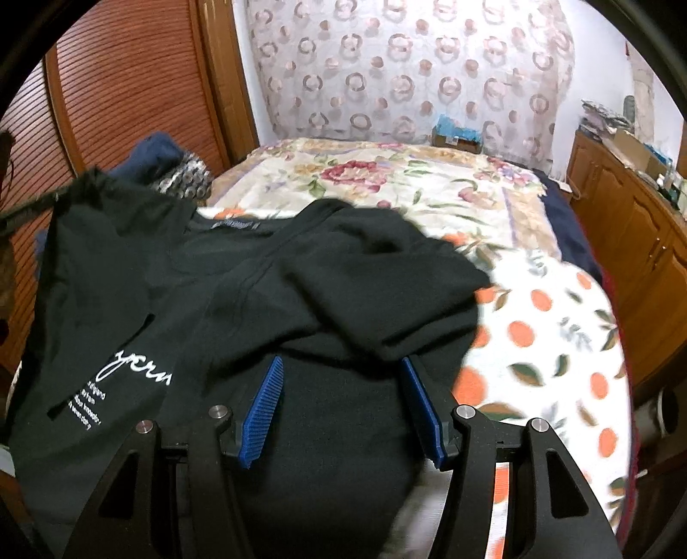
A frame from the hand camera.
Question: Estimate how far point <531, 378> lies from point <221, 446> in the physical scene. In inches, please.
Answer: Around 6.4 in.

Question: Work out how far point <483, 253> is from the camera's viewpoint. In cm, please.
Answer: Around 19.2 cm.

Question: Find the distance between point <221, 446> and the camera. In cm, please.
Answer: Around 6.2 cm.

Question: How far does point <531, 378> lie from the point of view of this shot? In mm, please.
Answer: Around 127 mm.

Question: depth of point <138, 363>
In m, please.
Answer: Around 0.142 m.

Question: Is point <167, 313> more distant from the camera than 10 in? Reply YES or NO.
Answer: NO.

